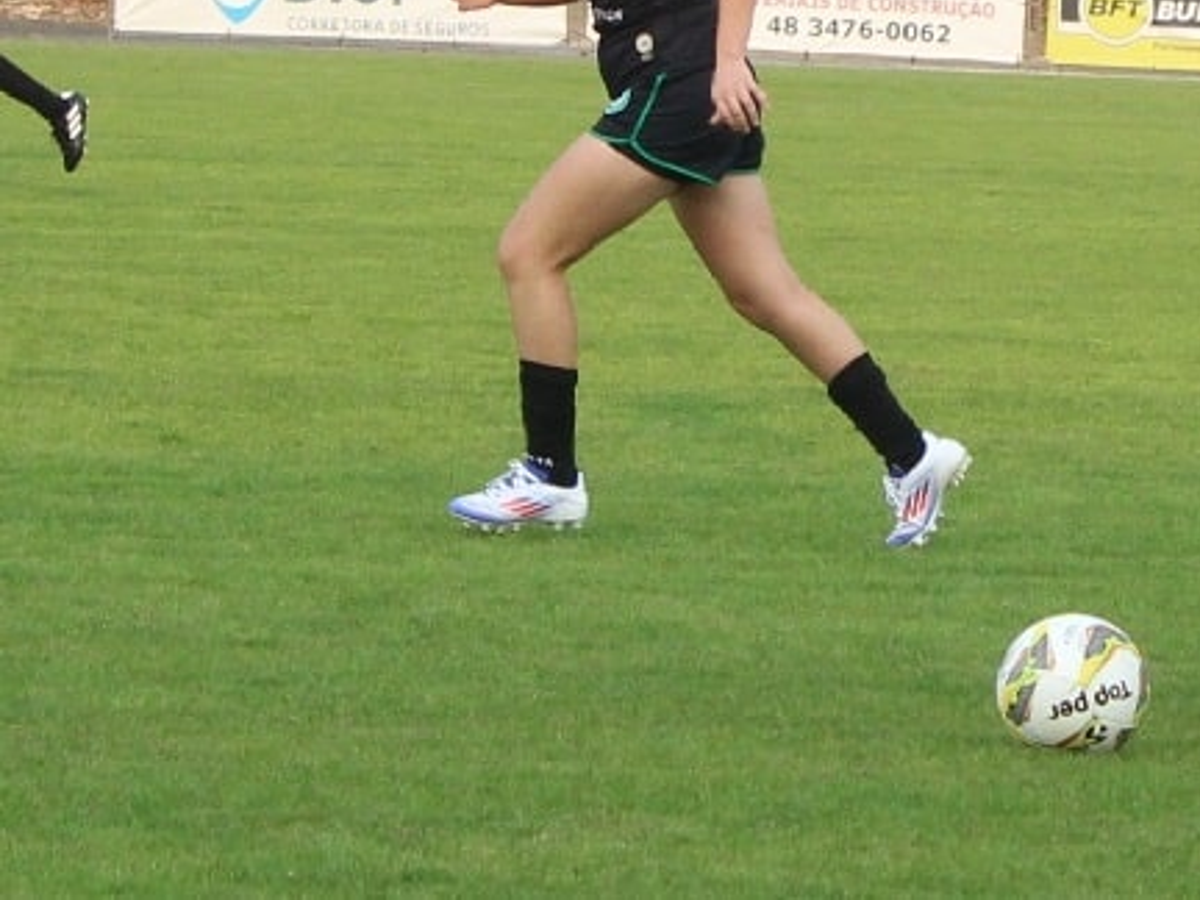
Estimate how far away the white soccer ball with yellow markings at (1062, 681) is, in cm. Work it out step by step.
Edge pixels: (994, 683), (1148, 683)
True size ≈ 25.4 cm
Apparent size = 1148 - 994 = 154 px
Focal length ≈ 6950 px
Distance from the camera = focal length × true size / apparent size = 6950 × 25.4 / 154 = 1146.3 cm
